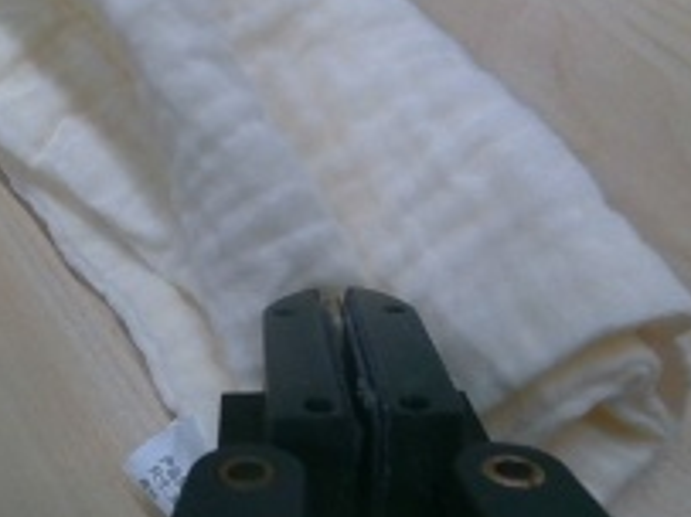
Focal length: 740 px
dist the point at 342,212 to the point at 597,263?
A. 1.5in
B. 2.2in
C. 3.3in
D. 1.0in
A. 1.5in
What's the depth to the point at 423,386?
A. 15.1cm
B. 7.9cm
B. 7.9cm
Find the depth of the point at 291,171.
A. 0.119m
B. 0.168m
A. 0.119m
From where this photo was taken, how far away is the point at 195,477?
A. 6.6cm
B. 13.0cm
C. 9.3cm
A. 6.6cm
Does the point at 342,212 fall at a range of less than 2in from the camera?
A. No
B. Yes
A. No
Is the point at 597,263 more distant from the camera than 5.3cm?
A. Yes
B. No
A. Yes
